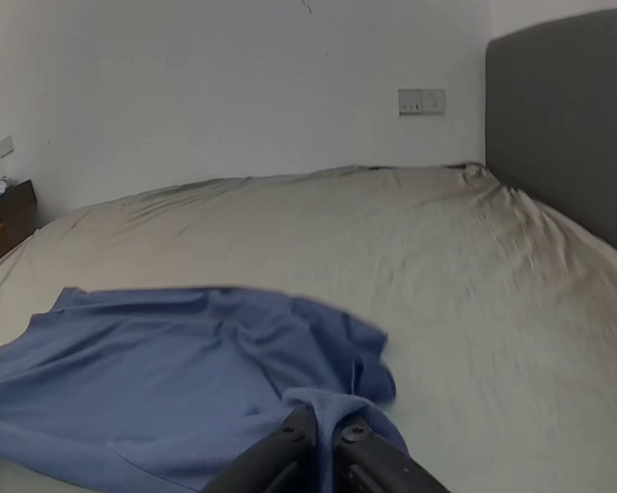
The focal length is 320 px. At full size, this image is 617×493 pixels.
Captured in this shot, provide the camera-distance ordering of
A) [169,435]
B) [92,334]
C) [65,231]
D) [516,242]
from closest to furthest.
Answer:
[169,435], [92,334], [516,242], [65,231]

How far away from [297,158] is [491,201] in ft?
2.368

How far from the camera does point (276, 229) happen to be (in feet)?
2.358

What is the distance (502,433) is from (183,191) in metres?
1.226

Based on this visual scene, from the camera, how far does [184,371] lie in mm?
334

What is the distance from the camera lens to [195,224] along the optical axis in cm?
82.4

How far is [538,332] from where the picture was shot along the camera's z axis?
0.317 meters

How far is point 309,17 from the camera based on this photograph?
96.0cm

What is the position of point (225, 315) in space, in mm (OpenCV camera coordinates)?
(-114, 93, 421)

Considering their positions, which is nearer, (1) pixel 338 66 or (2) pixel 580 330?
(2) pixel 580 330

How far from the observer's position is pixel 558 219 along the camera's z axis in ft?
1.953

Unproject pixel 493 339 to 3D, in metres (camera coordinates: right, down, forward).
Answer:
(0.220, 0.108, 0.327)

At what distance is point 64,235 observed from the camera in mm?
992

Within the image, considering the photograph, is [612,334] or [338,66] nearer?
[612,334]

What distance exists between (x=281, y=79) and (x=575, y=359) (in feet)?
3.830

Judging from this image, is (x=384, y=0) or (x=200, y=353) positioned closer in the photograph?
(x=200, y=353)

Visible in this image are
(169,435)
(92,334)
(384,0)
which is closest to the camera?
(169,435)

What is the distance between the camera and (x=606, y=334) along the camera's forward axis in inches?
11.09

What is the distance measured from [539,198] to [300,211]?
2.104 ft

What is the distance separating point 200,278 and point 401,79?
960mm

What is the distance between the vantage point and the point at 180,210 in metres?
0.971

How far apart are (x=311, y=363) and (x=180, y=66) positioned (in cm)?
123.9

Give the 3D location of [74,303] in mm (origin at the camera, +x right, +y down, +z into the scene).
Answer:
(-448, 98, 499)
